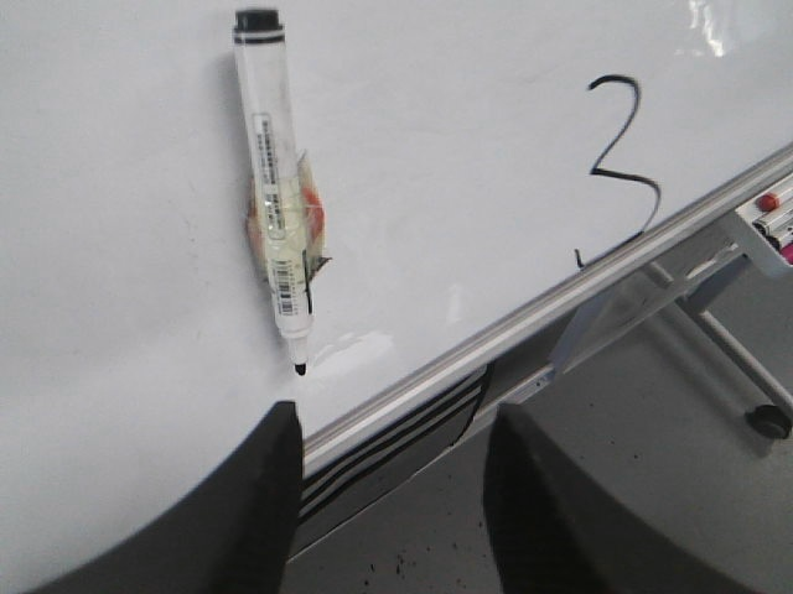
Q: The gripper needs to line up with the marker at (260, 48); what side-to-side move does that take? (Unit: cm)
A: Left: 4.0cm
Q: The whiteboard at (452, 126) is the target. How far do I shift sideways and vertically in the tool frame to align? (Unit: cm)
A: Right: 2.6cm, then up: 3.9cm
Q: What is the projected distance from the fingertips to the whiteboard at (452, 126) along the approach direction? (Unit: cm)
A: Around 16.9cm
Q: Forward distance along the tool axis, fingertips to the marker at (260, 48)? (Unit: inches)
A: Around 4.0in
